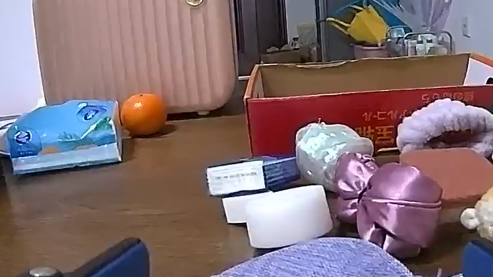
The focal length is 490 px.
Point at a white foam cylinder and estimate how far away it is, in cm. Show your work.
Location: (297, 214)
Edges: (247, 226), (329, 207)
Size in the image = sqrt((329 - 247)**2 + (226 - 207)**2) = 84 px
Actual size ~ 5.7 cm
Depth = focal length * actual size / size in the image = 490 * 5.7 / 84 = 33.2 cm
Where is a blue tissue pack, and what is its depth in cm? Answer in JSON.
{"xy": [74, 134], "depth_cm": 51.0}
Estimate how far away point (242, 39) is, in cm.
501.4
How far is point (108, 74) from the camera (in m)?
0.678
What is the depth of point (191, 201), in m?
0.430
